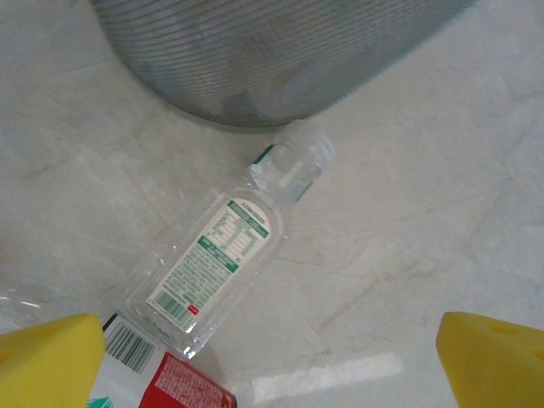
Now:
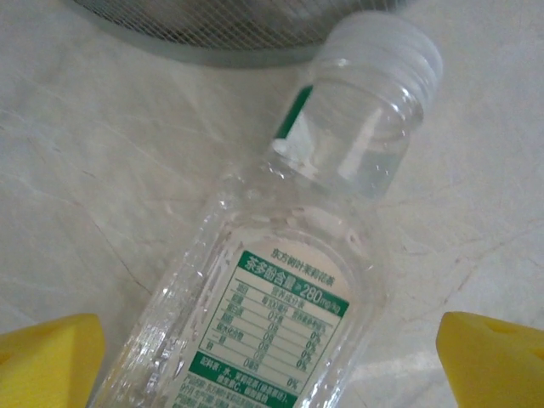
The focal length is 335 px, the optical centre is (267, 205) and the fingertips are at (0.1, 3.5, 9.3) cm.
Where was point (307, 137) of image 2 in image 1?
[266, 165]
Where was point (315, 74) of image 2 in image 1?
[278, 142]
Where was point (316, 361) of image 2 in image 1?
[250, 253]
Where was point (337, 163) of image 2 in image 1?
[279, 181]
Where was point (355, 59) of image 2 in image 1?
[295, 138]
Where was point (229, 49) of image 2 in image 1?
[238, 125]
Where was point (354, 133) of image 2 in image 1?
[288, 170]
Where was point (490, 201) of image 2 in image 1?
[373, 208]
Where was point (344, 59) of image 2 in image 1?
[291, 137]
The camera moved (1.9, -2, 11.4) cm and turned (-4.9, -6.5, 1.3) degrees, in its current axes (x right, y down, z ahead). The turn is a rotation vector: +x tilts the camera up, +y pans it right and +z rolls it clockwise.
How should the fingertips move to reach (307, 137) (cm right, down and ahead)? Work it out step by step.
In image 1: (266, 165)
Lens distortion: small
Without the rotation = (266, 165) rotated by (4.9, 6.5, -1.3) degrees = (303, 135)
Parallax in x = 303 - 307 = -4 px, too small to triangulate
Estimated depth ≈ 9.6 cm
Right of the camera = (x - centre x) × depth / focal length = (307 - 267) × 9.6 / 335 = 1.1 cm
Down from the camera = (y - centre y) × depth / focal length = (137 - 205) × 9.6 / 335 = -1.9 cm
Offset = (right, down, depth) - fingertips = (1.1, -1.9, 9.6) - (0.1, 3.5, 9.3) = (1.0, -5.4, 0.3) cm
Would the fingertips close on that exact spot? no
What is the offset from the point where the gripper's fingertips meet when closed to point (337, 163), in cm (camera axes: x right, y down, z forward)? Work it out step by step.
In image 1: (279, 181)
Lens distortion: too large to triangulate
Estimated depth ≈ 10.0 cm
Right of the camera = (x - centre x) × depth / focal length = (337 - 267) × 10.0 / 335 = 2.1 cm
Down from the camera = (y - centre y) × depth / focal length = (163 - 205) × 10.0 / 335 = -1.3 cm
Offset = (right, down, depth) - fingertips = (2.1, -1.3, 10.0) - (0.1, 3.5, 9.3) = (2.0, -4.8, 0.7) cm
Would the fingertips close on that exact spot? no
